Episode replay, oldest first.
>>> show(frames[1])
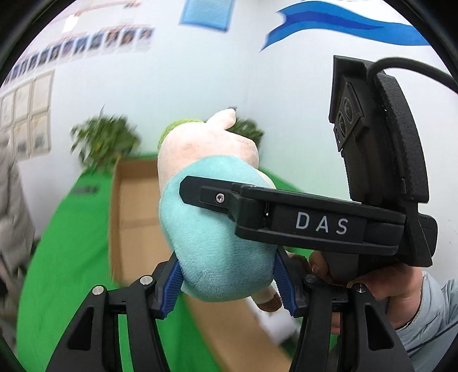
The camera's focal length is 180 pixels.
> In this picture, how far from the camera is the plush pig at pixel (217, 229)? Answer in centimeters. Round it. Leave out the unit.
10
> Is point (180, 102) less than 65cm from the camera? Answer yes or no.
no
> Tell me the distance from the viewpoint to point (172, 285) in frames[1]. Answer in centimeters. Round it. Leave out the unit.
9
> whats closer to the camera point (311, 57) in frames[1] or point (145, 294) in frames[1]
point (145, 294) in frames[1]
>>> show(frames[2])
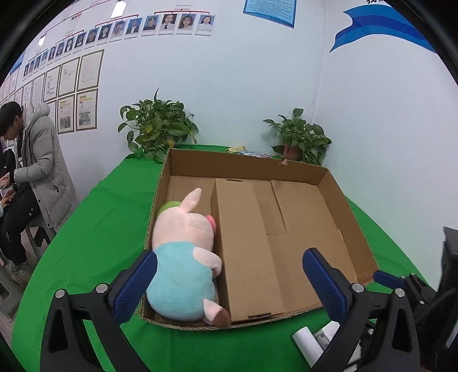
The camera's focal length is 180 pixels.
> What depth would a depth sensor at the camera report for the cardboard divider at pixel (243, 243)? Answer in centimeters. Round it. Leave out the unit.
27
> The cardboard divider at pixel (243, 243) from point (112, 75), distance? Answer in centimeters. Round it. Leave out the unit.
139
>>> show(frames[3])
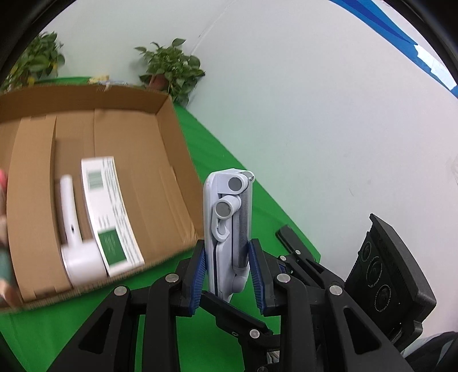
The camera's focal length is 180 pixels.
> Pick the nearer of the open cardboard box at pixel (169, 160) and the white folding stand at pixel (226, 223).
white folding stand
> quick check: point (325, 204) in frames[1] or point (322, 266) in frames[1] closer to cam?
point (325, 204) in frames[1]
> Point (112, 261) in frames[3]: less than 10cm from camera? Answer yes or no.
no
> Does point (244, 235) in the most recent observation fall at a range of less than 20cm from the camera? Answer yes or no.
yes
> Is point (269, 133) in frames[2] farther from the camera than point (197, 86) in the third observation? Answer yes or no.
yes
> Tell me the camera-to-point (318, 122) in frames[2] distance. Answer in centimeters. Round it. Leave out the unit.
110
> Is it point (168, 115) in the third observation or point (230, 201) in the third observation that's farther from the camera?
point (168, 115) in the third observation
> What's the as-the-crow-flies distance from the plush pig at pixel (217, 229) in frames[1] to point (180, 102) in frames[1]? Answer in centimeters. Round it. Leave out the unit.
131
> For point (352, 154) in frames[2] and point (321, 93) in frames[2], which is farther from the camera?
point (321, 93) in frames[2]
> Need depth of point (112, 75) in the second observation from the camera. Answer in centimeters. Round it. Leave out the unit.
82
